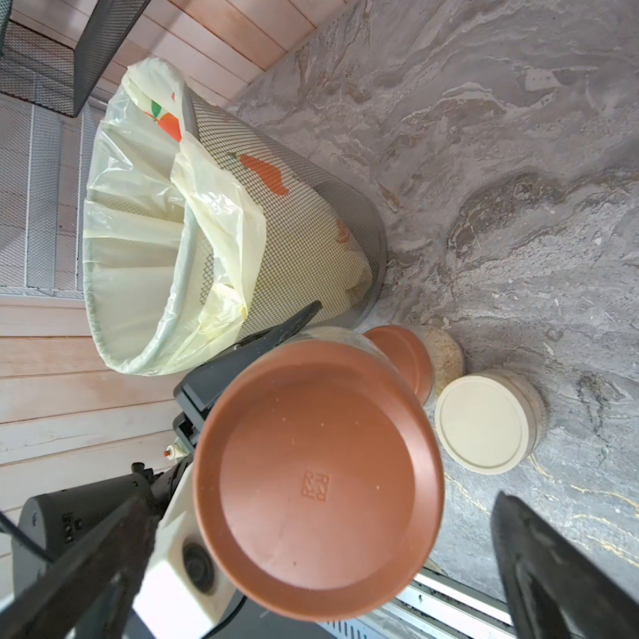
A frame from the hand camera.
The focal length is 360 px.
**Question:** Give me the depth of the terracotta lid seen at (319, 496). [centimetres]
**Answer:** Estimated at 11.0 centimetres.

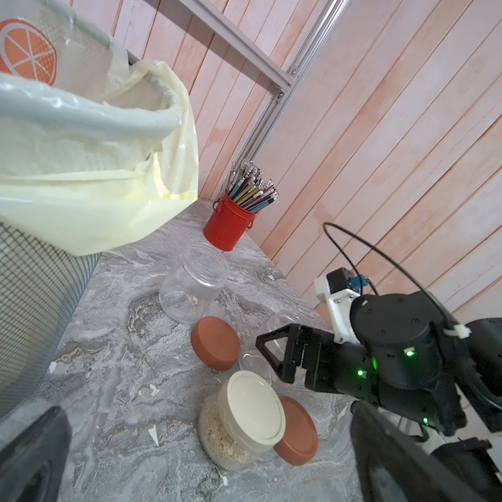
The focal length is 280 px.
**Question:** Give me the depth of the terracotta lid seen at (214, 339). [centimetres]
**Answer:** Estimated at 43.2 centimetres.

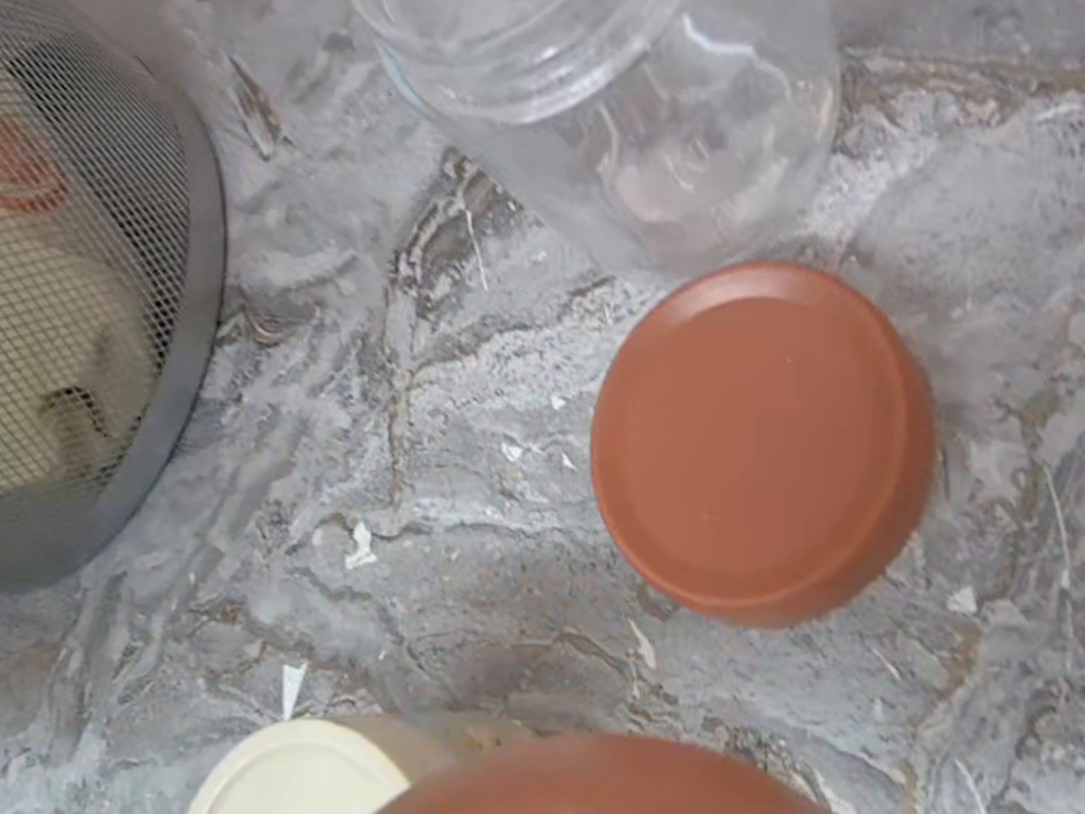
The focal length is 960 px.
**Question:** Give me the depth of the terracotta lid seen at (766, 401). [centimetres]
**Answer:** Estimated at 23.2 centimetres.

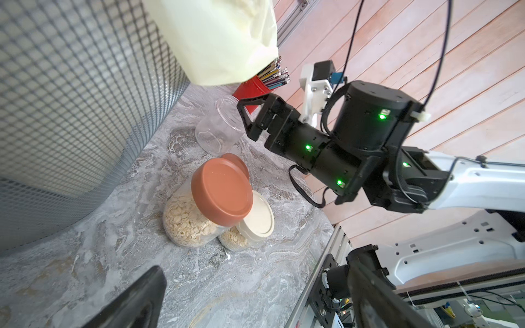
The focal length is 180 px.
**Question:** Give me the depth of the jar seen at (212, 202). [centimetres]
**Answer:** Estimated at 19.9 centimetres.

